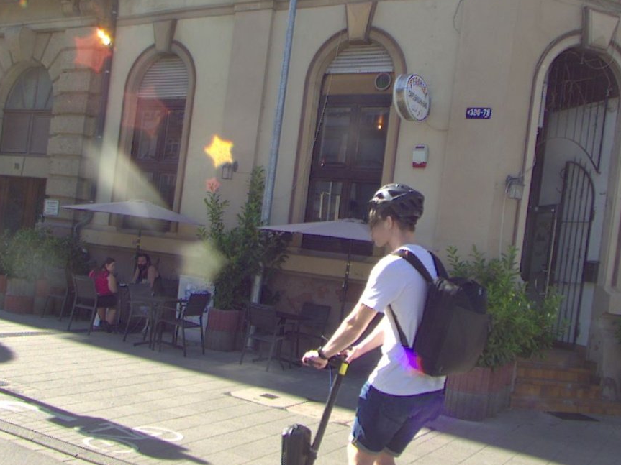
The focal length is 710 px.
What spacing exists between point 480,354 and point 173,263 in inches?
404

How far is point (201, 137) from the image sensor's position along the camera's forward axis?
12.7m

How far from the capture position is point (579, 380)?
10.4 metres

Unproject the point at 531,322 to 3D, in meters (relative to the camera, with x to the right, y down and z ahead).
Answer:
(2.83, 1.12, 9.17)

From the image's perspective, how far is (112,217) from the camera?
1363cm

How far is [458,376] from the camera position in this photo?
3.05 m

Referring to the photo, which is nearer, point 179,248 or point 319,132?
point 319,132

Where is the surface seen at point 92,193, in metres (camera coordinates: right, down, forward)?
(-4.27, -0.73, 13.80)

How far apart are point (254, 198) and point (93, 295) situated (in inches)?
119

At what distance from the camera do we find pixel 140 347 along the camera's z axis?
10332mm

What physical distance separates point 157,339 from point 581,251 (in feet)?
22.3

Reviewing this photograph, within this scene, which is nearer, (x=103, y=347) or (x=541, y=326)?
(x=541, y=326)

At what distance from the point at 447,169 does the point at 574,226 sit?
2541 mm

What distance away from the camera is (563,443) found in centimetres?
770

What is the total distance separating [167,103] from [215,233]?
10.2ft

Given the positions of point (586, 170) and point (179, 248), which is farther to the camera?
point (179, 248)

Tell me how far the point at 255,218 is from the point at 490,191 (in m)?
3.55

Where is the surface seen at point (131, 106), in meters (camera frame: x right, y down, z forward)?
(-3.47, -2.33, 13.70)

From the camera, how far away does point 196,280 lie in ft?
38.0

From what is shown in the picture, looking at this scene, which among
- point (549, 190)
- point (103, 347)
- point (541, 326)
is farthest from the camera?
point (549, 190)

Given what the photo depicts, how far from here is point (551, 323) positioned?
30.1ft

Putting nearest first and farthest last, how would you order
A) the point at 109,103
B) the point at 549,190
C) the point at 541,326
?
the point at 541,326
the point at 549,190
the point at 109,103

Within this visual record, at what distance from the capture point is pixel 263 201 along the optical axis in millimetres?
11903
